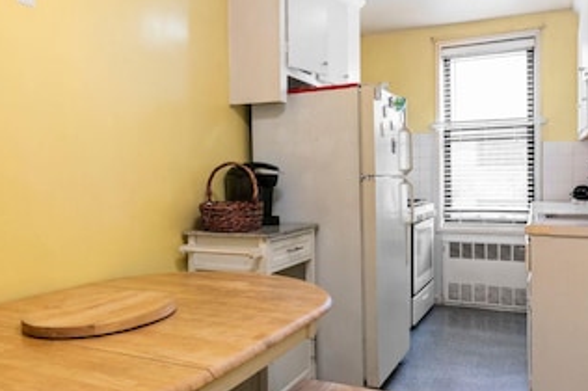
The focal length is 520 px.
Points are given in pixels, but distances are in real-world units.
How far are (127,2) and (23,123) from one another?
2.44 ft

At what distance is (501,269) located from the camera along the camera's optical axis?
14.5ft

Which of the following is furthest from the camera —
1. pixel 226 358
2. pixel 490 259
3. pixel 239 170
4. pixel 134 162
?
pixel 490 259

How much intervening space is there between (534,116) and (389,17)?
4.66ft

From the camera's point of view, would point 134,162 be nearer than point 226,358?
No

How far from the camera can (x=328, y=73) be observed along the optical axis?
11.0 ft

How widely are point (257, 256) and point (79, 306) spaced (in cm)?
98

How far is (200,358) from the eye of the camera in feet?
3.52

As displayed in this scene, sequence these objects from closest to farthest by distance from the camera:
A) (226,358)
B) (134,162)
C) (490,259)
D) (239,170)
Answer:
(226,358) < (134,162) < (239,170) < (490,259)

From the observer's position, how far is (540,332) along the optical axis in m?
2.33

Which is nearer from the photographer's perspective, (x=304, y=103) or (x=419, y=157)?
(x=304, y=103)

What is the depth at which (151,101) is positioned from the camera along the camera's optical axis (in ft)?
7.36

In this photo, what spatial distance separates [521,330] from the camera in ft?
12.8

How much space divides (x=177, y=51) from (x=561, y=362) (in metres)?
2.16

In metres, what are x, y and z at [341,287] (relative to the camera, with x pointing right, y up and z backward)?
(0.24, -0.48, -2.80)

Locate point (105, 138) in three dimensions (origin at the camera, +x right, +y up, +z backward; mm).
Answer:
(-745, 224, -1995)

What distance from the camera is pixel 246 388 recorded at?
2525 millimetres

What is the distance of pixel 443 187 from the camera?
15.4ft

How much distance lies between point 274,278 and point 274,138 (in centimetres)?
120

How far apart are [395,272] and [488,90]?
2252 mm

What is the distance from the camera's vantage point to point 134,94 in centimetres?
214

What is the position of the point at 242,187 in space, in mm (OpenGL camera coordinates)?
(-274, 46, -2698)
